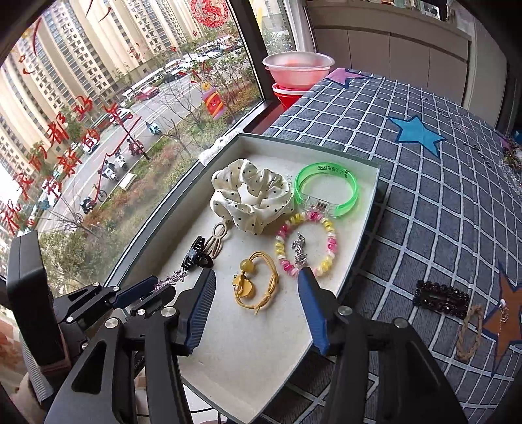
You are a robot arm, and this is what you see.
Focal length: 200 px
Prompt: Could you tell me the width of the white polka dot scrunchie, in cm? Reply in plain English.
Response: For the white polka dot scrunchie, the width is 8.7 centimeters.

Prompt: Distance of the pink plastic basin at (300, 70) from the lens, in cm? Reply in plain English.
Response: From the look of it, the pink plastic basin at (300, 70) is 76.8 centimeters from the camera.

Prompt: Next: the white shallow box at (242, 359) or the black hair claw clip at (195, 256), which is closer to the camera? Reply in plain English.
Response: Of the white shallow box at (242, 359) and the black hair claw clip at (195, 256), the one in front from the camera's view is the white shallow box.

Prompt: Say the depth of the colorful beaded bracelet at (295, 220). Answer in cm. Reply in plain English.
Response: Along the camera's viewing axis, the colorful beaded bracelet at (295, 220) is 21.6 centimeters out.

